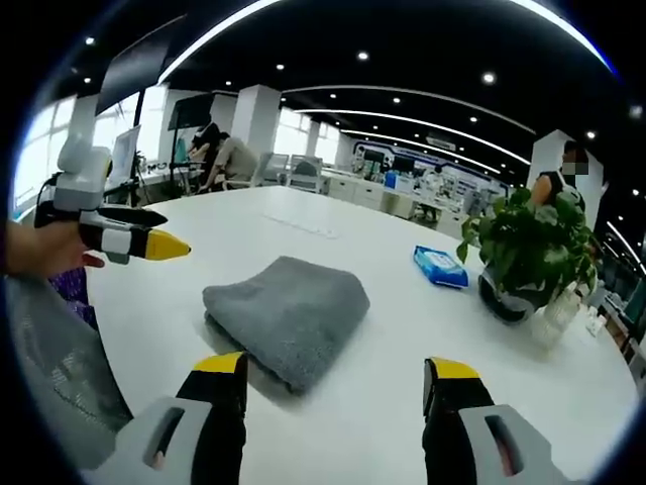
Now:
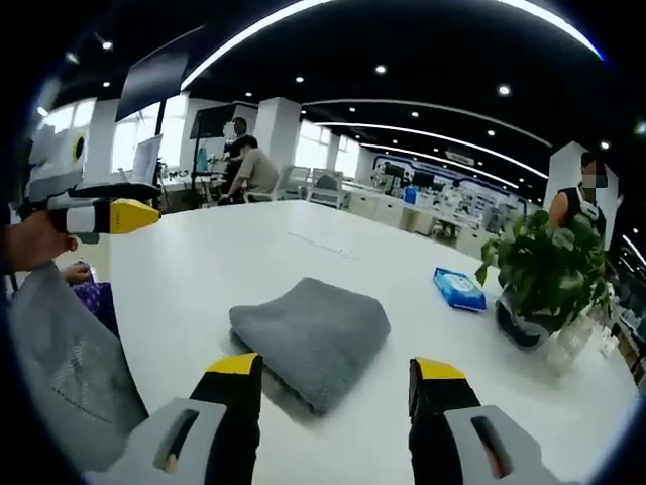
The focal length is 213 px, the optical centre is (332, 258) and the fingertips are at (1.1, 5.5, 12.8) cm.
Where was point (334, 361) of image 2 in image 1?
[312, 337]
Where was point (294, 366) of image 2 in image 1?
[269, 344]
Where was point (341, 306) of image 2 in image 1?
[318, 282]
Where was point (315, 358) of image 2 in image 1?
[292, 335]
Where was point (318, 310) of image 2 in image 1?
[294, 287]
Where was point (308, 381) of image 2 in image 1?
[285, 359]
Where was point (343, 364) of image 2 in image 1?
[321, 340]
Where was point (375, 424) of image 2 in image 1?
[358, 402]
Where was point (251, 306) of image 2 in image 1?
[226, 285]
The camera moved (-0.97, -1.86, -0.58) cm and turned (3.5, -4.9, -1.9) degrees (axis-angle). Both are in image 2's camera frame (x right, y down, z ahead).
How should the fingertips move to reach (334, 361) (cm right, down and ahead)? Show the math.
Same point in image 1: (312, 337)
Lens distortion: too large to triangulate
Depth by eye ~ 22.3 cm
Right of the camera ~ 0.2 cm
Down from the camera ~ 11.7 cm
Offset = (right, down, depth) - fingertips = (0.2, 11.7, 22.3) - (1.1, 5.5, 12.8) = (-0.9, 6.2, 9.5) cm
Would the fingertips close on that exact spot? no
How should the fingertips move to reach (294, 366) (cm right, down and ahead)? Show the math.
Same point in image 1: (269, 344)
Lens distortion: too large to triangulate
Depth by eye ~ 20.6 cm
Right of the camera ~ -4.1 cm
Down from the camera ~ 11.6 cm
Offset = (right, down, depth) - fingertips = (-4.1, 11.6, 20.6) - (1.1, 5.5, 12.8) = (-5.2, 6.1, 7.8) cm
Would the fingertips close on that exact spot? no
